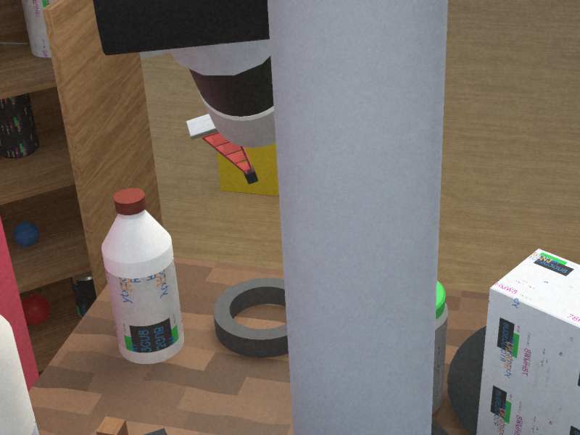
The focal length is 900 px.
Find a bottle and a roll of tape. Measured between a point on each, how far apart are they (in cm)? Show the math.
Bottle: at (142, 283), depth ~ 87.9 cm
Roll of tape: at (244, 335), depth ~ 92.7 cm
Difference in the image plane ~ 11.3 cm
Depth difference = 92.7 - 87.9 = 4.8 cm
Straight-line distance = sqrt(difference in the image plane**2 + depth difference**2) = sqrt(11.3**2 + 4.8**2) = 12.3 cm
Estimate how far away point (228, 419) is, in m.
0.857
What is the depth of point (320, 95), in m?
0.391
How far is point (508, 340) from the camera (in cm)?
56.4
